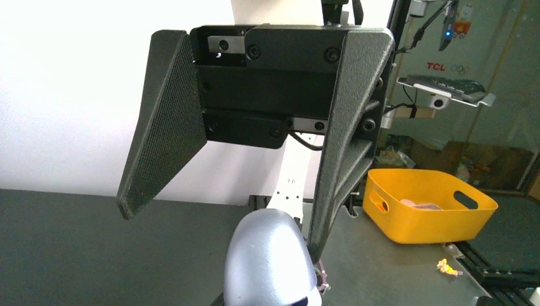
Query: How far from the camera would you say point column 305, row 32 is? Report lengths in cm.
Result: Point column 305, row 32 sits 12.9 cm from the camera.
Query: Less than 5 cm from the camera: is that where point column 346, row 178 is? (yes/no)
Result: No.
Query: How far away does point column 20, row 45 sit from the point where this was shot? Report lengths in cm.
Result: The camera sees point column 20, row 45 at a depth of 61.7 cm.
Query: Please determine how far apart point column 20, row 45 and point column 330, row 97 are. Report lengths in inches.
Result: The estimated distance from point column 330, row 97 to point column 20, row 45 is 31.1 in.
